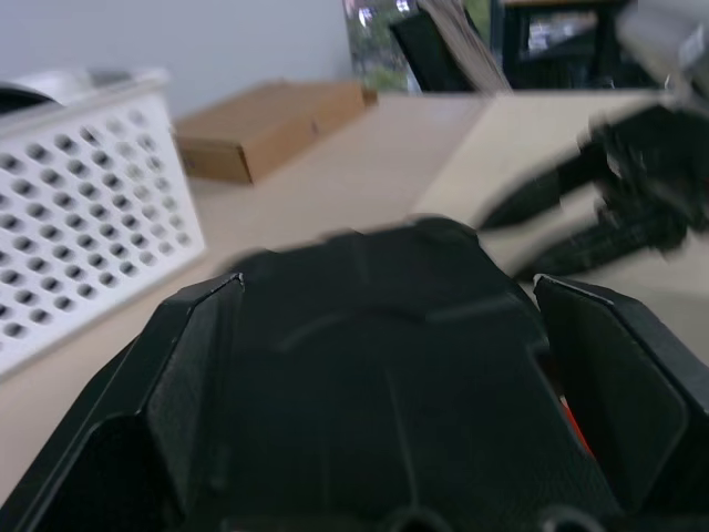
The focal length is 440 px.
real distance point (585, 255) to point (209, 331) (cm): 18
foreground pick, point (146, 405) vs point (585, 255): point (146, 405)
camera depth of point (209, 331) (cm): 8
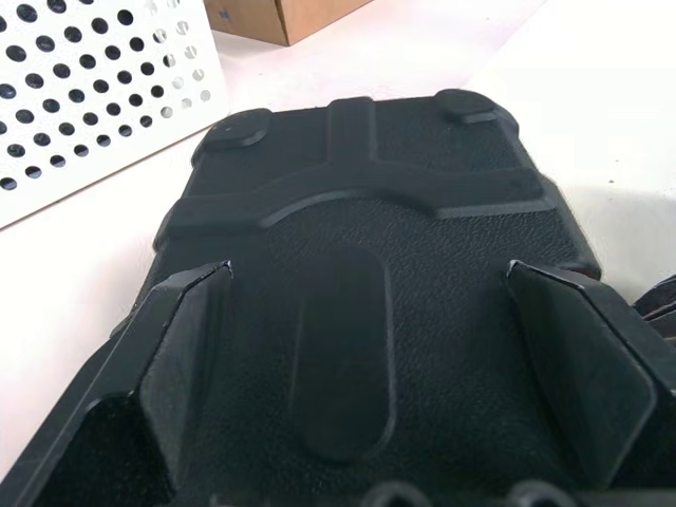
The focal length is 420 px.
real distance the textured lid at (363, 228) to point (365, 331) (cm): 3
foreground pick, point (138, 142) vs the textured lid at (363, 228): textured lid at (363, 228)
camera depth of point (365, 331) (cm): 9
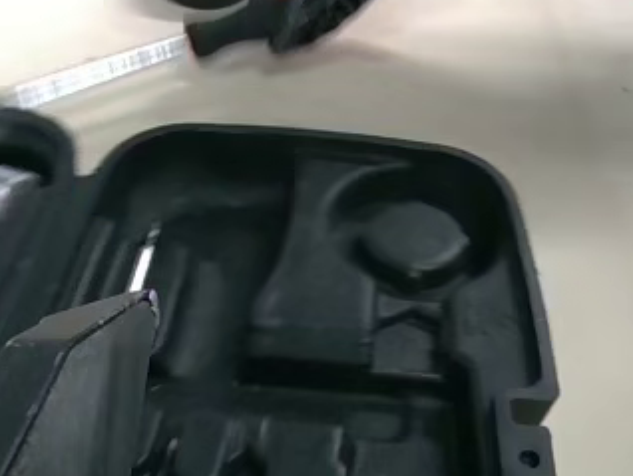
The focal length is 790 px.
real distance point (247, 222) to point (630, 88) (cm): 19
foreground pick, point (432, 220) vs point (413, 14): point (432, 220)
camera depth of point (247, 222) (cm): 27
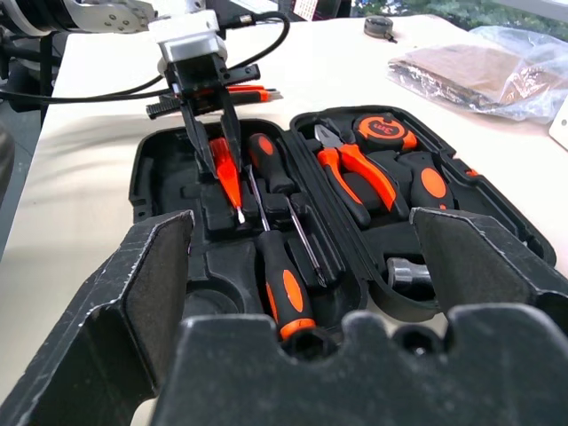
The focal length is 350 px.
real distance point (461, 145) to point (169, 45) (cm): 33
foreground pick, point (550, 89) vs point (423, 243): point (423, 243)
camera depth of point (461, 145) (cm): 40
